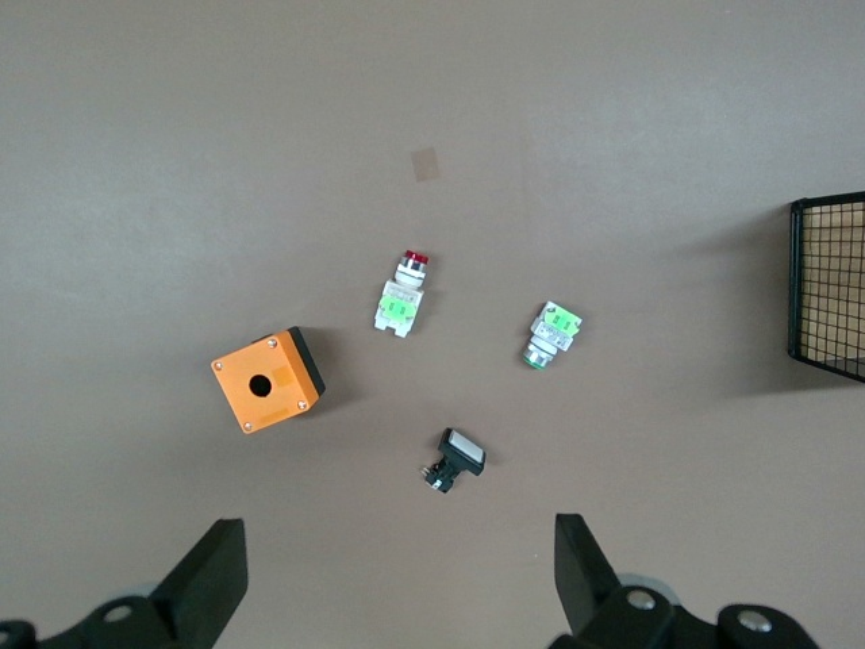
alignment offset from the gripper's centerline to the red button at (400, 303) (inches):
left by 1, then up by 2
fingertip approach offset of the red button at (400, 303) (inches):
14
